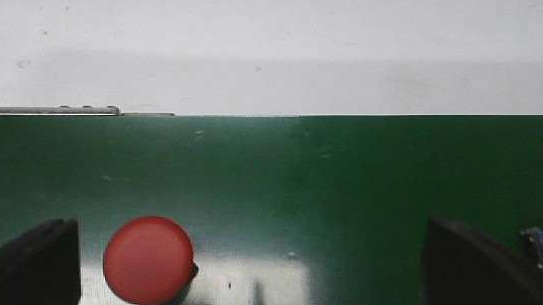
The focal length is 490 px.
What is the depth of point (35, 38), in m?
0.384
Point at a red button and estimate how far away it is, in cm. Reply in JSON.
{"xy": [148, 253], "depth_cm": 22.2}
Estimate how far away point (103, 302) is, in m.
0.272
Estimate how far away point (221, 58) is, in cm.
39.7
